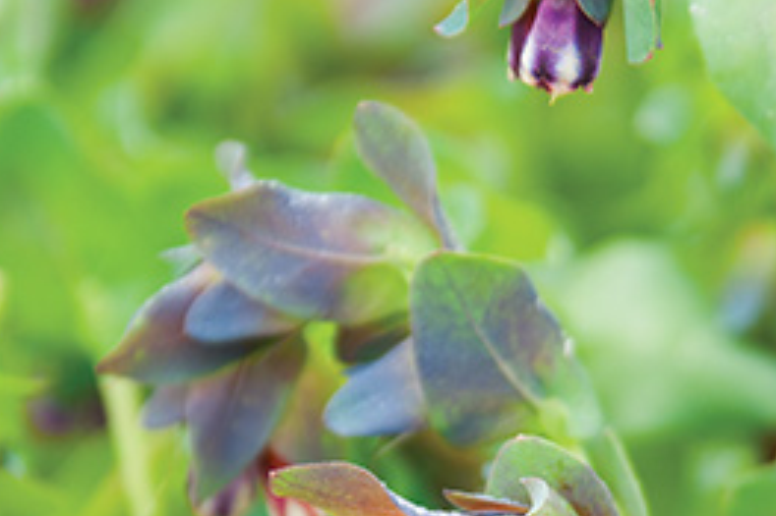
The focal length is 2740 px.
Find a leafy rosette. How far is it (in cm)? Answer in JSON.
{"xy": [349, 287], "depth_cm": 43.5}
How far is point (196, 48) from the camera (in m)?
0.675
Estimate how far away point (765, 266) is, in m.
0.536
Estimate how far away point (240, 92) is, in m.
0.696
